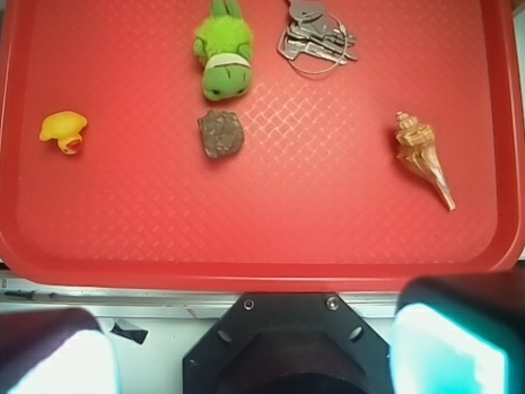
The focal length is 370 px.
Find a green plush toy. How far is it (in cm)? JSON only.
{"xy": [222, 59], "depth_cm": 25.9}
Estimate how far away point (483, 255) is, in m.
0.283
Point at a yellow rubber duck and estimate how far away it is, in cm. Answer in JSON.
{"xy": [66, 129], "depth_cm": 26.9}
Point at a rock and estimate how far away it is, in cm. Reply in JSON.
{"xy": [221, 131], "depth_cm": 26.1}
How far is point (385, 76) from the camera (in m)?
0.294
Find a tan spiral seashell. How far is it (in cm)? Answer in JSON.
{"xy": [422, 157], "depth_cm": 26.9}
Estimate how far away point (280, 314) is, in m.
0.262
